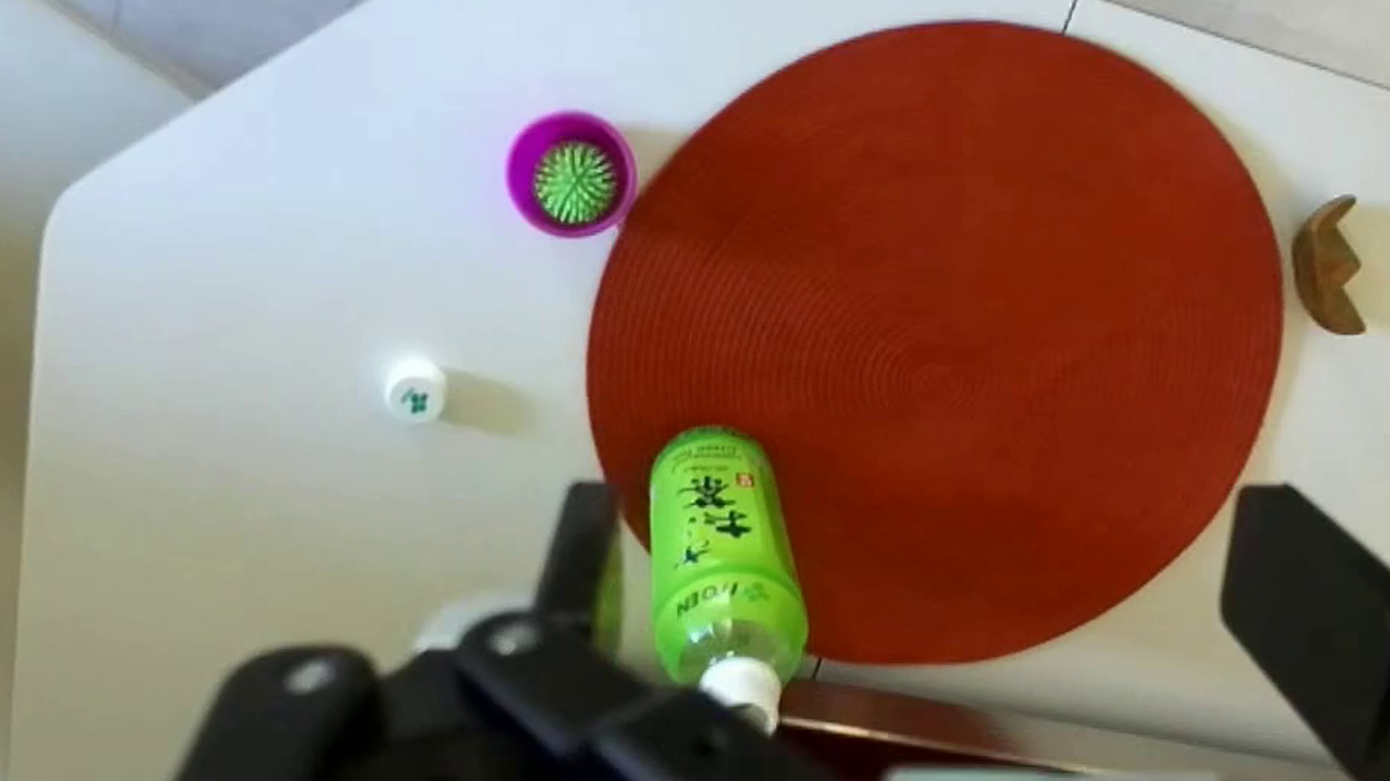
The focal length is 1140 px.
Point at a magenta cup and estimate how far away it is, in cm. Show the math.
Location: (519, 174)
Edges: (505, 174), (636, 174)
Apparent size = 636 - 505 = 131 px
Real size ≈ 6.0 cm
Depth = focal length · real size / apparent size = 1140 · 6.0 / 131 = 52.2 cm
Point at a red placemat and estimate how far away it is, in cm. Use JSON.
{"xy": [964, 302], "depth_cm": 58.2}
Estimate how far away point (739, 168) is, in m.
0.554
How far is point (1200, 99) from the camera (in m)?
0.545
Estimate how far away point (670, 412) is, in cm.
60.2
